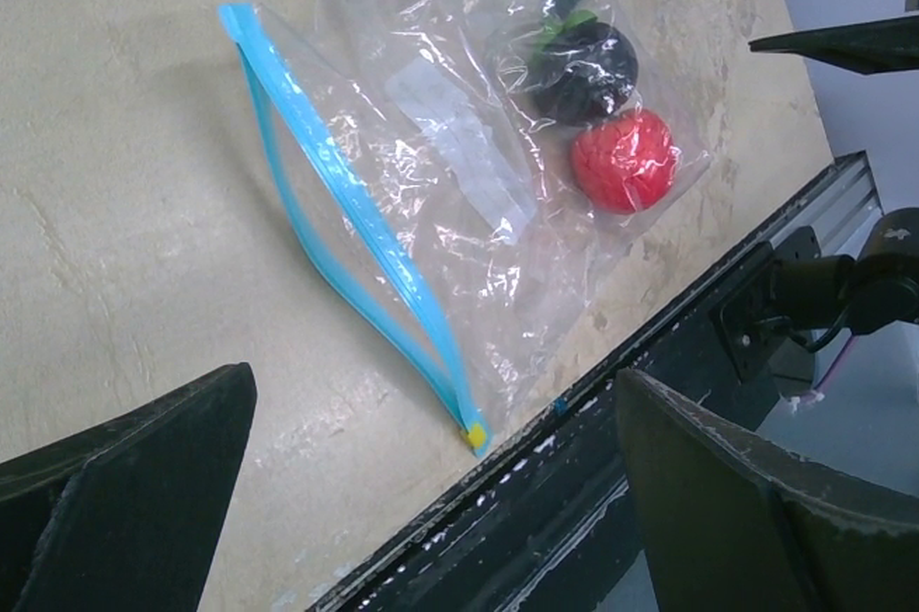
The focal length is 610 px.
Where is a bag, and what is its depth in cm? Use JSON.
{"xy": [473, 103], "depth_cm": 37.1}
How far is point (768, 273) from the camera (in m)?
0.534
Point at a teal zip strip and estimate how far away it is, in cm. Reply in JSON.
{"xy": [274, 89], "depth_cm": 24.3}
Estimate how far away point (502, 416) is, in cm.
36.2
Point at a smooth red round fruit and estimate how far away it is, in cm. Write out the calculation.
Pixel: (622, 152)
Endpoints: (580, 187), (671, 142)
Apparent size = √((671 - 580)² + (187 - 142)²) = 102 px
Real size ≈ 6.4 cm
Distance = focal length · real size / apparent size = 610 · 6.4 / 102 = 38.3 cm
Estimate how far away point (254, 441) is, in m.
0.276
